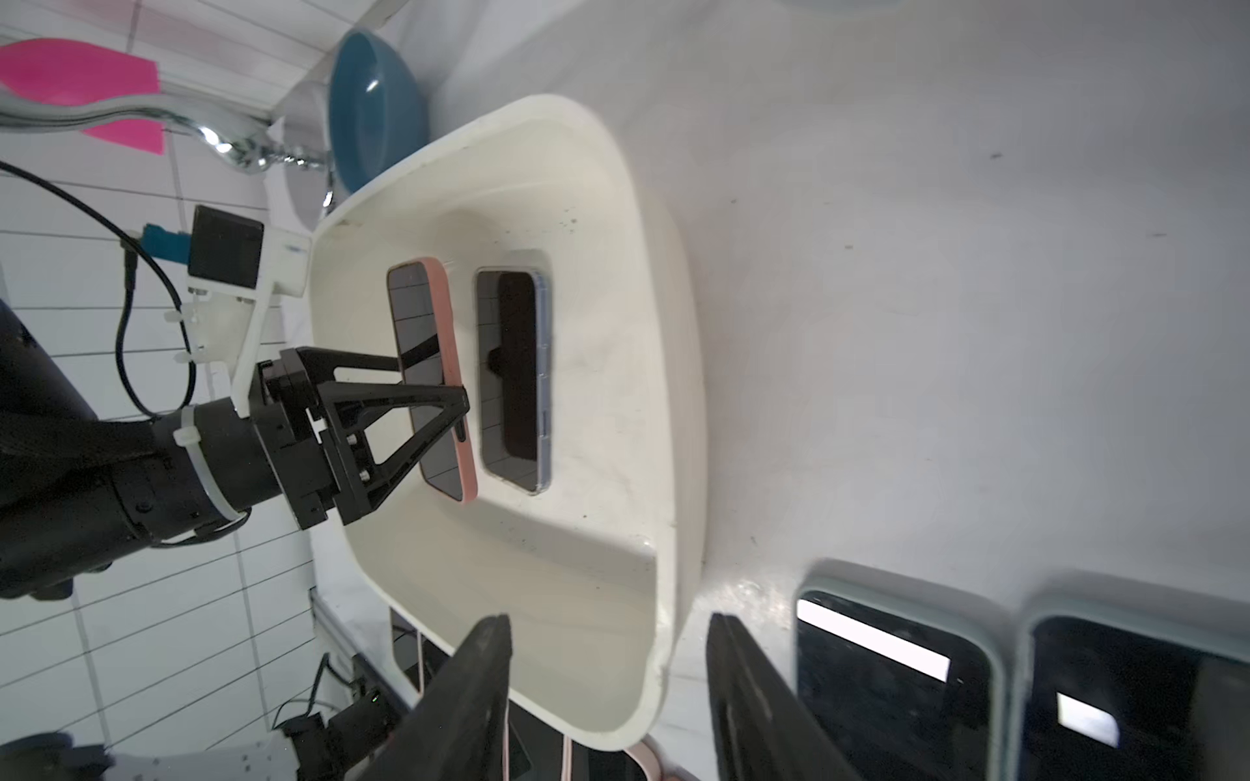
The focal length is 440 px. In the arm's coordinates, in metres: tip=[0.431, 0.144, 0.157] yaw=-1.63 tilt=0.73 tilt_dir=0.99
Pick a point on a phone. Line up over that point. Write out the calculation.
Phone: at (514, 299)
Going straight down, the gripper lands at: (797, 475)
Offset right in the picture ≈ -0.187 m
Offset up in the picture ≈ 0.081 m
Picture right, in the arm's axes = (cos(yaw), sin(yaw)) = (cos(-1.63), sin(-1.63)) = (-0.059, -0.998)
Picture up, in the arm's axes = (-sin(yaw), cos(yaw)) = (0.998, -0.059)
Move = offset right × picture right + offset up × picture up = -0.187 × (-0.059, -0.998) + 0.081 × (0.998, -0.059) = (0.092, 0.182) m
New position = tip + move = (0.431, 0.144) + (0.092, 0.182) = (0.523, 0.326) m
Distance to move = √(0.092² + 0.182²) = 0.204 m
Lined up already (within 0.02 m)? 0.204 ≥ 0.02, so no
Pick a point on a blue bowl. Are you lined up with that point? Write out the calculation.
Blue bowl: at (366, 148)
Going straight down, the gripper lands at: (797, 475)
Offset right in the picture ≈ -0.376 m
Offset up in the picture ≈ 0.213 m
Picture right, in the arm's axes = (cos(yaw), sin(yaw)) = (cos(-1.63), sin(-1.63)) = (-0.059, -0.998)
Picture up, in the arm's axes = (-sin(yaw), cos(yaw)) = (0.998, -0.059)
Move = offset right × picture right + offset up × picture up = -0.376 × (-0.059, -0.998) + 0.213 × (0.998, -0.059) = (0.235, 0.363) m
New position = tip + move = (0.431, 0.144) + (0.235, 0.363) = (0.666, 0.507) m
Distance to move = √(0.235² + 0.363²) = 0.432 m
Lined up (within 0.02 m)? 0.432 ≥ 0.02, so no
